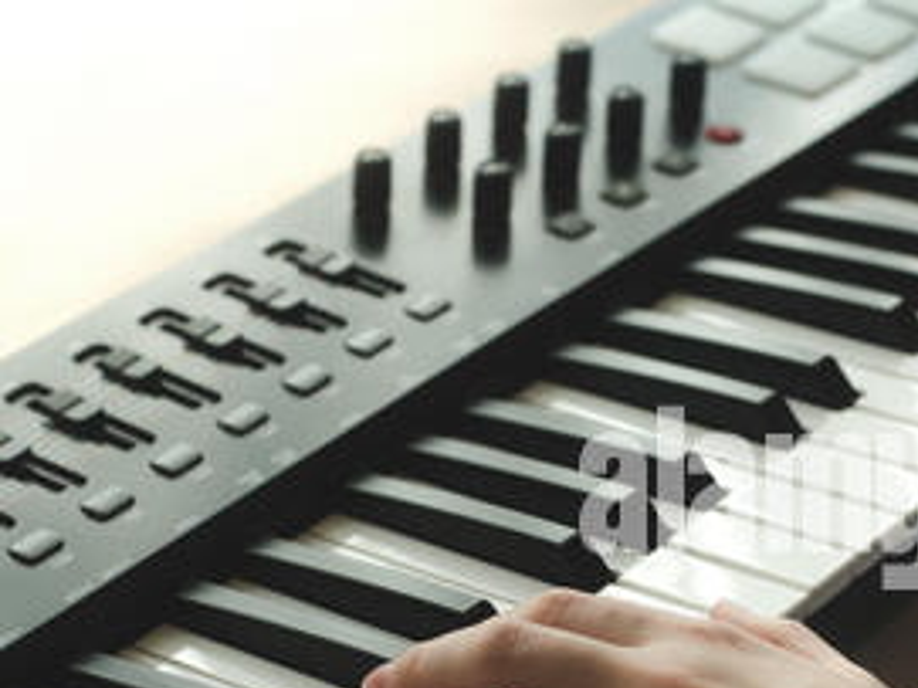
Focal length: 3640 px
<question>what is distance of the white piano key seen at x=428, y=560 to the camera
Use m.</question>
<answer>Roughly 1.020 meters.</answer>
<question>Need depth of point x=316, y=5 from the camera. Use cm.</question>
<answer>The camera is 129.4 centimeters from point x=316, y=5.</answer>
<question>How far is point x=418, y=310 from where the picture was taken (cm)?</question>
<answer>Point x=418, y=310 sits about 107.6 centimeters away.</answer>
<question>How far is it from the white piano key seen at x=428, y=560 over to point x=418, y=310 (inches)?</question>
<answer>Just about 3.7 inches.</answer>
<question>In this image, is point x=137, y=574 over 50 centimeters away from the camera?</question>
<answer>Yes.</answer>
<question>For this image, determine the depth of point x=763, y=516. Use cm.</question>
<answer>Roughly 104.0 centimeters.</answer>
